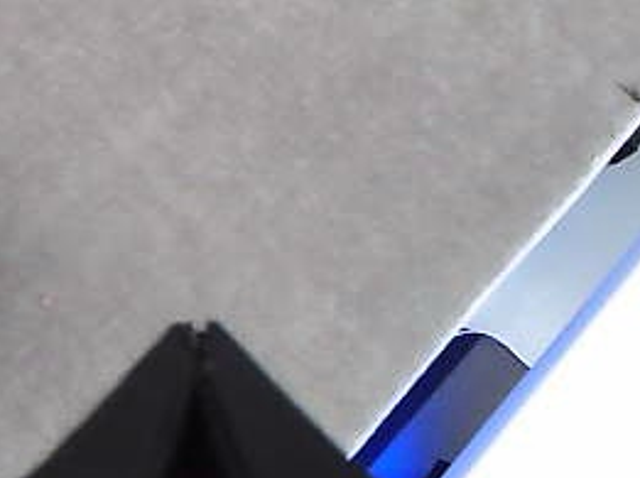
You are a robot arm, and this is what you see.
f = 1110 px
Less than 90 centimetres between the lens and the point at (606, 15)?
Yes.
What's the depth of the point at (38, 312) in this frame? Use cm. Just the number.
32.9
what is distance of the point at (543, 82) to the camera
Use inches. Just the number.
15.4
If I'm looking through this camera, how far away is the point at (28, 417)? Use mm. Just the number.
321
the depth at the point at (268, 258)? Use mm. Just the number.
351
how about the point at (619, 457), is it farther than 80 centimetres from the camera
No.
